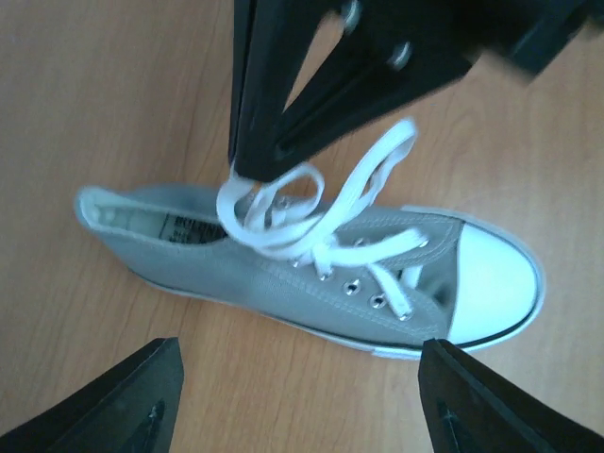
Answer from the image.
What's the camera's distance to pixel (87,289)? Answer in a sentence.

The camera sees pixel (87,289) at a depth of 0.241 meters.

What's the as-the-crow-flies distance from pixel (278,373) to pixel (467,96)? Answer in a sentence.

The real-world distance between pixel (278,373) and pixel (467,96) is approximately 0.235 meters.

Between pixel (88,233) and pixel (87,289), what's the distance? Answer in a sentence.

Pixel (87,289) lies at a distance from pixel (88,233) of about 0.037 meters.

